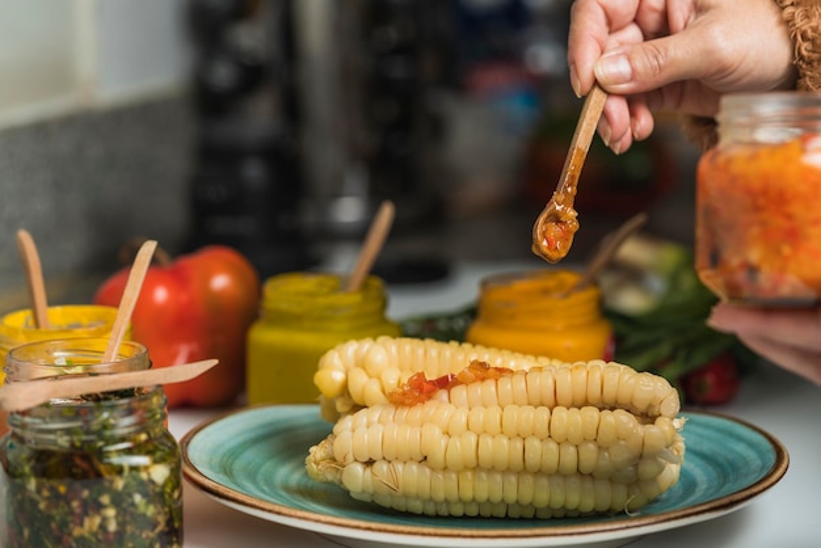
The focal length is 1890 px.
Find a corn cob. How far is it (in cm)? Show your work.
Position in the image: (513, 445)
Edge pixels: (306, 460), (678, 431)
Apparent size = √((678 - 306)² + (460 - 431)²) = 373 px
Real size ≈ 15.7 cm
Distance from the camera = focal length × real size / apparent size = 1890 × 15.7 / 373 = 79.6 cm
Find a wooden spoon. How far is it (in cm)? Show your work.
Position in the image: (563, 197)
Edge pixels: (546, 260), (597, 84)
Apparent size = √((597 - 546)² + (260 - 84)²) = 183 px
Real size ≈ 8.0 cm
Distance from the camera = focal length × real size / apparent size = 1890 × 8.0 / 183 = 82.6 cm
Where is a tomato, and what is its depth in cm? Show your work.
Position in the image: (194, 319)
Edge pixels: (159, 249), (223, 404)
Apparent size = √((223 - 159)² + (404 - 249)²) = 168 px
Real size ≈ 9.1 cm
Distance from the camera = focal length × real size / apparent size = 1890 × 9.1 / 168 = 102.4 cm
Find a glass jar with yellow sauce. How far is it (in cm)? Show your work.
Position in the image: (307, 331)
Edge pixels: (247, 382), (375, 277)
Apparent size = √((375 - 247)² + (382 - 277)²) = 166 px
Real size ≈ 8.6 cm
Distance from the camera = focal length × real size / apparent size = 1890 × 8.6 / 166 = 97.9 cm
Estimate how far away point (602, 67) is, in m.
0.875
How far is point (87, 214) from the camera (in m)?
1.307
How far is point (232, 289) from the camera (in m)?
1.036
